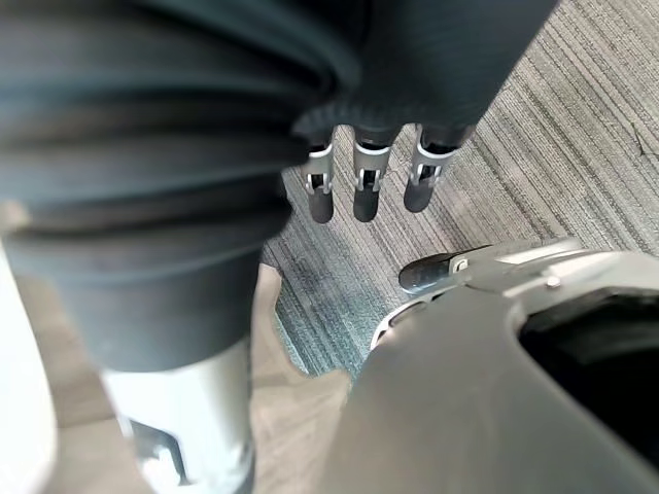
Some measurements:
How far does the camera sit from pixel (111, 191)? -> 0.048 m
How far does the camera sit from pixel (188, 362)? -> 0.066 m
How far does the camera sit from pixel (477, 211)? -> 0.536 m
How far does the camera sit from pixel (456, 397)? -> 0.092 m
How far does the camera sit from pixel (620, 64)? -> 0.488 m
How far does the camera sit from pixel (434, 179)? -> 0.150 m
